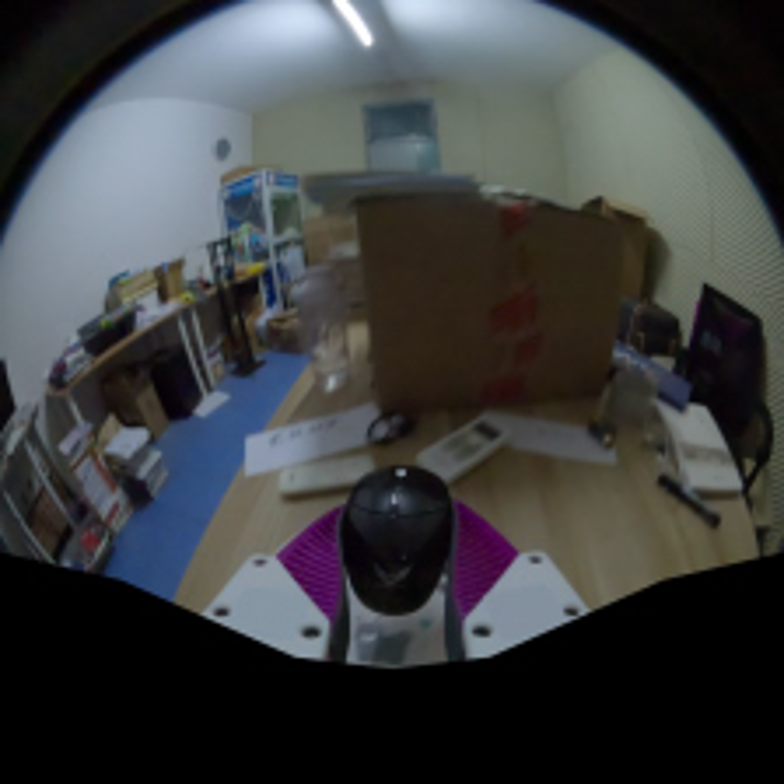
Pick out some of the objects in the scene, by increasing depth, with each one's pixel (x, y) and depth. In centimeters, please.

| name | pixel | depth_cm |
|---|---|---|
| white remote control | [316, 477] | 35.9 |
| white remote control | [470, 446] | 37.7 |
| cardboard box | [470, 299] | 37.7 |
| white paper sheet | [526, 435] | 40.9 |
| white paper sheet | [306, 442] | 43.8 |
| clear plastic bottle | [316, 295] | 46.4 |
| cardboard box | [169, 278] | 180.6 |
| cardboard box | [285, 330] | 249.6 |

